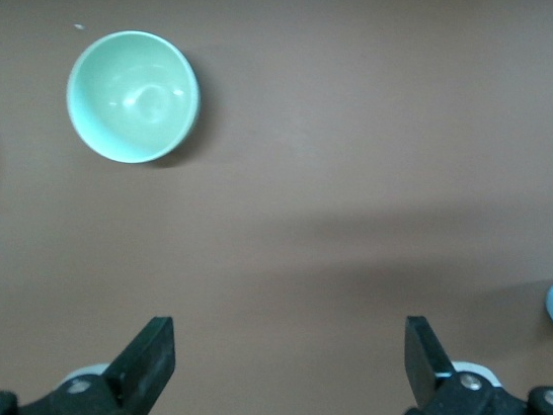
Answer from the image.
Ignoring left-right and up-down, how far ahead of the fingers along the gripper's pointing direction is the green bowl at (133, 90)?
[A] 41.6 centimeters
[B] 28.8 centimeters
B
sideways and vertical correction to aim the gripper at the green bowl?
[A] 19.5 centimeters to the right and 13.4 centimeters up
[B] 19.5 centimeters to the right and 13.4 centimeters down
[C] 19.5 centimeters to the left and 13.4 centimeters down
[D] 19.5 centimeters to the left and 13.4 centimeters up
D
